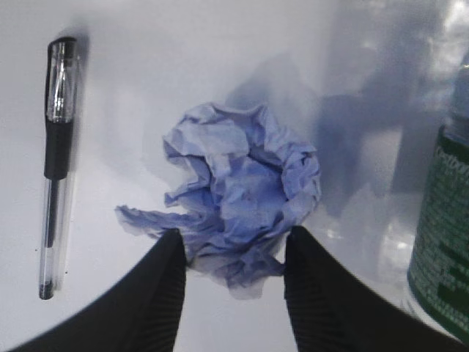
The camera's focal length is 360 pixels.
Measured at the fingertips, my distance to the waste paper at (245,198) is 0.6 in.
